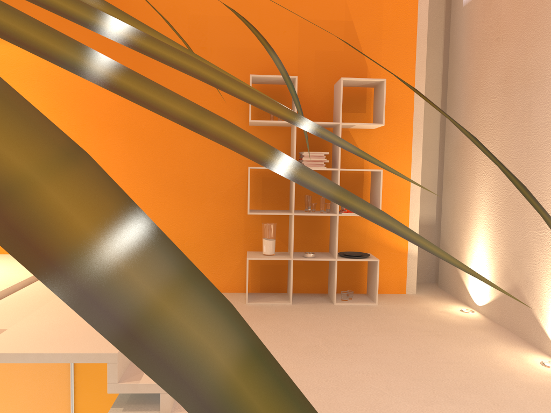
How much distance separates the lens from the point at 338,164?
165 inches

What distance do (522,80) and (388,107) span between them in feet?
4.15

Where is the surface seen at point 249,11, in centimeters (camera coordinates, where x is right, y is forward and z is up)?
(-24, 442, 181)

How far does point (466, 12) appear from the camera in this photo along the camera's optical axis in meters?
4.48

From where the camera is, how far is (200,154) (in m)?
4.49

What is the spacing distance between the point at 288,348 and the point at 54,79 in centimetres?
321

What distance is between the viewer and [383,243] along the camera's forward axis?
465 cm

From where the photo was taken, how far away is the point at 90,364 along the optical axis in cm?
459

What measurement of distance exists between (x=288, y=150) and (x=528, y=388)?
9.02 feet

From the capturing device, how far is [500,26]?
12.7 ft

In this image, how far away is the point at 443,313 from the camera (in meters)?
4.07

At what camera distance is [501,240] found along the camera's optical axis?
3788 mm

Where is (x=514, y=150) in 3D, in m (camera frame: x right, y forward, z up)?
(1.81, 3.62, 0.43)

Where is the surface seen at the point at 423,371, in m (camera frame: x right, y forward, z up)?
(0.89, 2.87, -0.99)

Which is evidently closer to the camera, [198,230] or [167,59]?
[167,59]

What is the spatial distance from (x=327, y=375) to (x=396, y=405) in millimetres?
463

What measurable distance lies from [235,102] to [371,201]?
158 centimetres

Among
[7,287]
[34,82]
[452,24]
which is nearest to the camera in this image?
[7,287]

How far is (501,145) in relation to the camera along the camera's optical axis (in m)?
3.80

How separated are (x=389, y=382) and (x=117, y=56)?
3590mm

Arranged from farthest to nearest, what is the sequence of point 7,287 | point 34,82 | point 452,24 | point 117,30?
1. point 452,24
2. point 34,82
3. point 7,287
4. point 117,30

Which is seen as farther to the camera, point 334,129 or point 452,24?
point 452,24

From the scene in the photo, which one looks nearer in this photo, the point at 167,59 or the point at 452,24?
the point at 167,59
